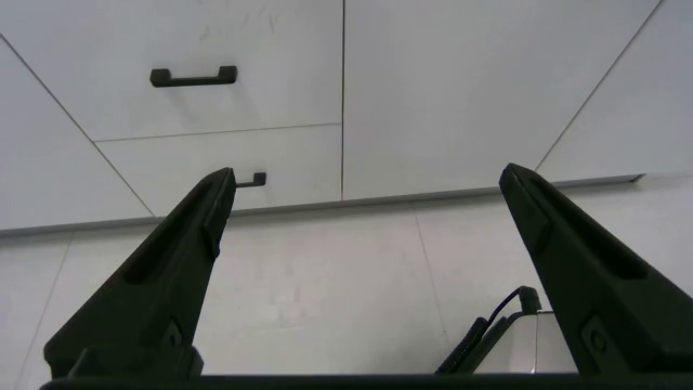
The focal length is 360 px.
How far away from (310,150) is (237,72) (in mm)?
177

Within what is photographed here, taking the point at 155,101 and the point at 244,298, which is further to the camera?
the point at 244,298

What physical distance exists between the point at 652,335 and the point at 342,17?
424 mm

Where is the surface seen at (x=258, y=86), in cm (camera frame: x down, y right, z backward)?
(-15.3, -11.5, -47.5)

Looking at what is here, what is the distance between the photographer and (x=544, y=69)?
0.507 metres

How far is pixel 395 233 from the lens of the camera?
2.621ft

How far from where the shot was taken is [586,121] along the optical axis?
0.609 meters

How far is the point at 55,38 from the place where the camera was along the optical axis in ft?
1.310

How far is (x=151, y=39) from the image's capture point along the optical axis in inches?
16.14

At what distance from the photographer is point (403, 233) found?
0.799 metres

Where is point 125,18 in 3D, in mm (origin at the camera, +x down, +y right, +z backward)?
(-201, -242, -389)

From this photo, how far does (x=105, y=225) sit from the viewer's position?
0.808 meters

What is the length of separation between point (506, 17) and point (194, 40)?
379mm

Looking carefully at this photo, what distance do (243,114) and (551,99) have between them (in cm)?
47.8

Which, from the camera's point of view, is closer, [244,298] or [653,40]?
[653,40]

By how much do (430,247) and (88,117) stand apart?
65.5 cm

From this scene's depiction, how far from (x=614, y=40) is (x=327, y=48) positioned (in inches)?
15.51

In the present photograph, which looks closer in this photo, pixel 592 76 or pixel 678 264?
pixel 592 76

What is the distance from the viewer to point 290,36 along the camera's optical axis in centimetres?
42.4

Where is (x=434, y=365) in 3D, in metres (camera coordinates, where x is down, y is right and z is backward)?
(0.302, 0.166, -0.645)

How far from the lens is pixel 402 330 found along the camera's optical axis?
26.65 inches
